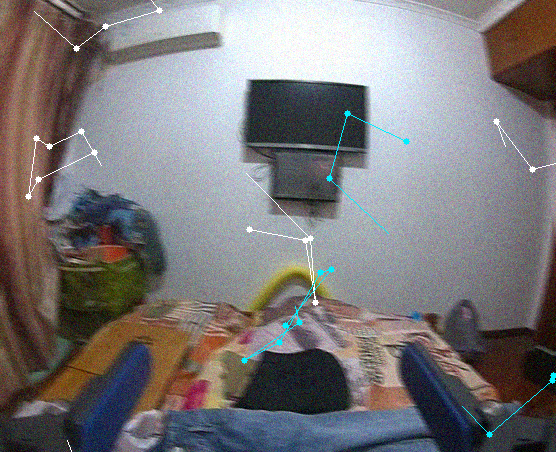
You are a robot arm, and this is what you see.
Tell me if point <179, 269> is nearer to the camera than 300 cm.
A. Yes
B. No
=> A
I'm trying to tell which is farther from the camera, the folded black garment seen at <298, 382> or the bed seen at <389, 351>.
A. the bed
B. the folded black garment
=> A
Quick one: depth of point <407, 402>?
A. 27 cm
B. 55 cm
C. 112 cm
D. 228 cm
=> B
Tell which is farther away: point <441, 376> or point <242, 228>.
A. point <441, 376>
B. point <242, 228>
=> B
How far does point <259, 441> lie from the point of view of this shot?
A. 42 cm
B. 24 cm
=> A
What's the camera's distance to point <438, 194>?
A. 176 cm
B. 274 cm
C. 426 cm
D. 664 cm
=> A
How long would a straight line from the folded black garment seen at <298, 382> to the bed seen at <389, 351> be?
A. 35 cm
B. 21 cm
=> A
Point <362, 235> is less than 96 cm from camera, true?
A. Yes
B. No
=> B
